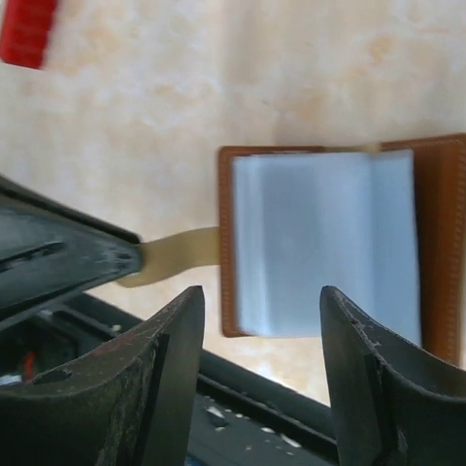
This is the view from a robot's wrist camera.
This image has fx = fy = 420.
Operator: What lateral offset separates the brown card holder at 443,154 from the gripper's fingertips? Use mm. Roughly is fine.
Robot: 85 millimeters right or so.
Operator: What is the forward (approach-axis) distance from the jaw tips to the brown card holder at 443,154? Use mm. Roughly is fine.
Robot: Estimated 76 millimeters.
